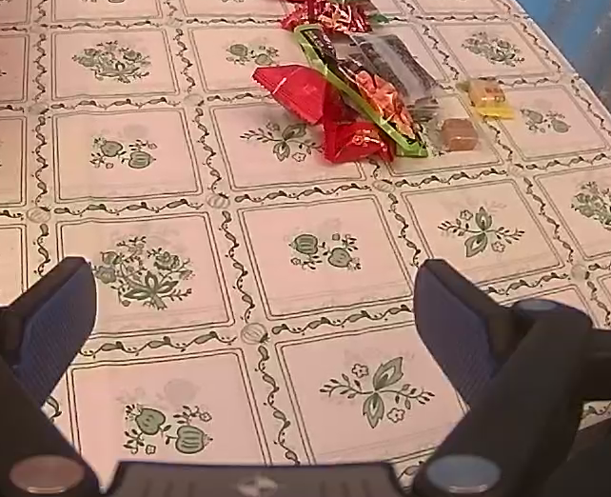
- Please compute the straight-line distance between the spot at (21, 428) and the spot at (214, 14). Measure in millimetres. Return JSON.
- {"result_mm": 486}
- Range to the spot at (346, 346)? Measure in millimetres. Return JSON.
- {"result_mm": 356}
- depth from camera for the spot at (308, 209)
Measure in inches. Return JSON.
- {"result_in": 16.1}
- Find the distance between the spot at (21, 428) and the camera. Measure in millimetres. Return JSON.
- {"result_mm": 71}
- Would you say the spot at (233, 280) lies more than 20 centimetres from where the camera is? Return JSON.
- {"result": true}
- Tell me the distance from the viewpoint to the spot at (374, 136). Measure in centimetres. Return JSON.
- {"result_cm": 43.4}
